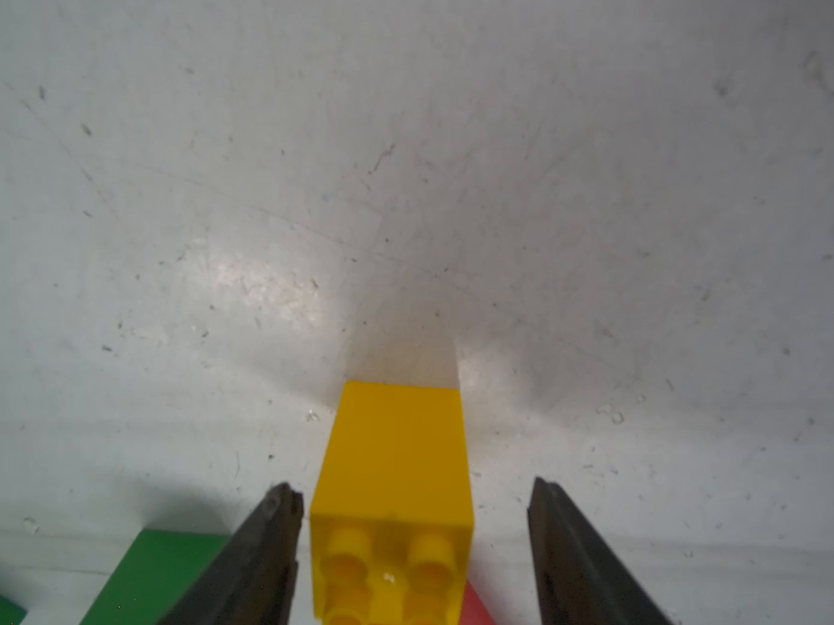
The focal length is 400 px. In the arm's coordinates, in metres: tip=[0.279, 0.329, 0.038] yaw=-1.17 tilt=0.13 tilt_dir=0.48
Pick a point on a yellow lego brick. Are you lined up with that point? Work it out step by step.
Yellow lego brick: at (396, 477)
Going straight down, the gripper lands at: (419, 507)
Gap right in the picture ≈ -0.005 m
Gap up in the picture ≈ 0.013 m
Picture right, in the arm's axes = (cos(yaw), sin(yaw)) = (cos(-1.17), sin(-1.17)) = (0.390, -0.921)
Picture up, in the arm's axes = (-sin(yaw), cos(yaw)) = (0.921, 0.390)
Move = gap right × picture right + gap up × picture up = -0.005 × (0.390, -0.921) + 0.013 × (0.921, 0.390) = (0.010, 0.010) m
New position = tip + move = (0.279, 0.329) + (0.010, 0.010) = (0.289, 0.339) m
Distance to move = √(0.010² + 0.010²) = 0.014 m
Lined up (within 0.02 m)? 0.014 < 0.02, so yes
